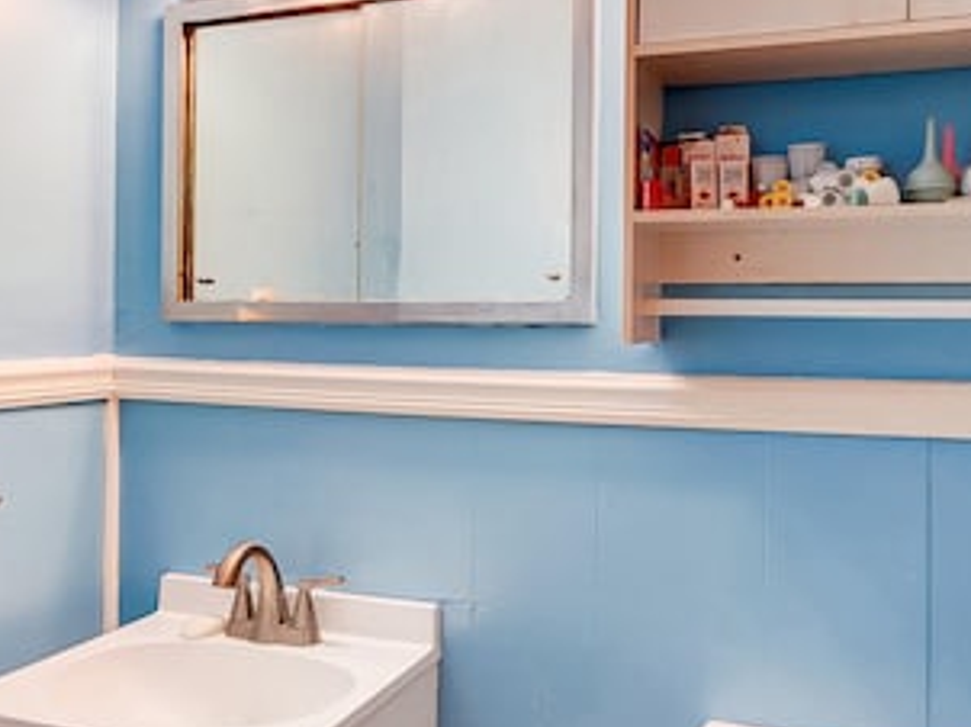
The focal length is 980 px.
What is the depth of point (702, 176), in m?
1.28
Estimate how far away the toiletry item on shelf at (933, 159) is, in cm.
116.8
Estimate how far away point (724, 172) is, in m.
1.26
